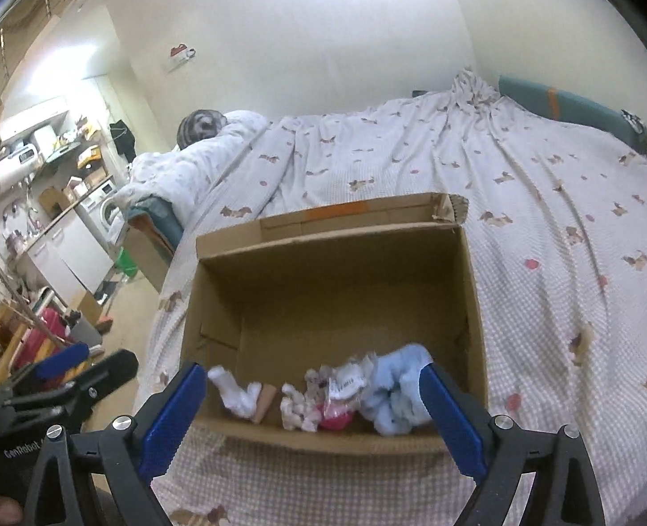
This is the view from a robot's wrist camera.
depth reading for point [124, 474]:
3.8 cm
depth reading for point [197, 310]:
28.1 cm
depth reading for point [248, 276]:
32.9 cm
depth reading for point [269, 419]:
27.8 cm
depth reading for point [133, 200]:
53.6 cm
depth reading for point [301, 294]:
35.4 cm
